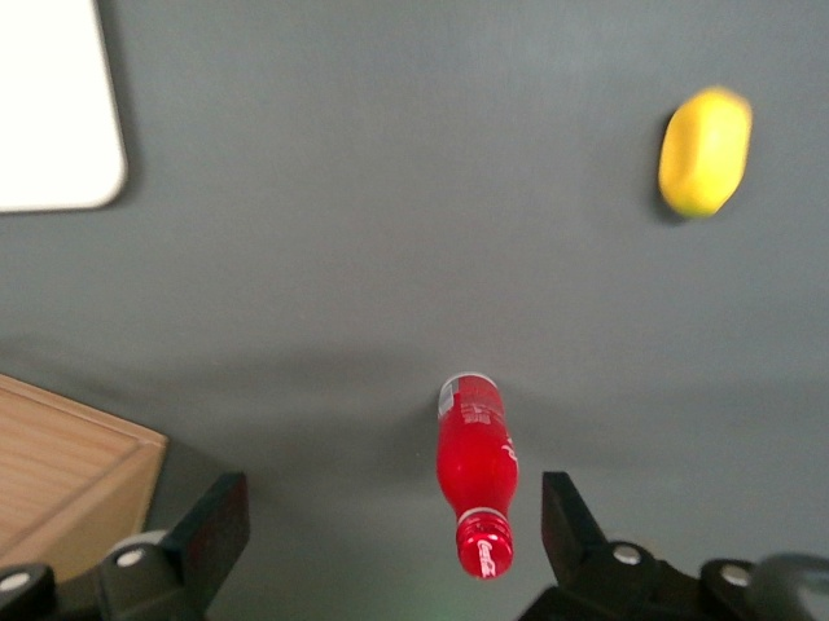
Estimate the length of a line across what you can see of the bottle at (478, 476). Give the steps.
Actual size ≈ 4.5 cm
Opposite edges: (437, 476), (518, 476)
Size in pixels = 518 − 437 = 81 px
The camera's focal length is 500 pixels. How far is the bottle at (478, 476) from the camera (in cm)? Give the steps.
Distance from the camera = focal length × actual size / size in pixels = 500 × 4.5 / 81 = 27.8 cm
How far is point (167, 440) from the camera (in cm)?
42.7
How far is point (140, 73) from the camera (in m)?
0.358
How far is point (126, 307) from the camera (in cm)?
40.0
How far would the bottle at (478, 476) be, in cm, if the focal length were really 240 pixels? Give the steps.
Distance from the camera = focal length × actual size / size in pixels = 240 × 4.5 / 81 = 13.3 cm
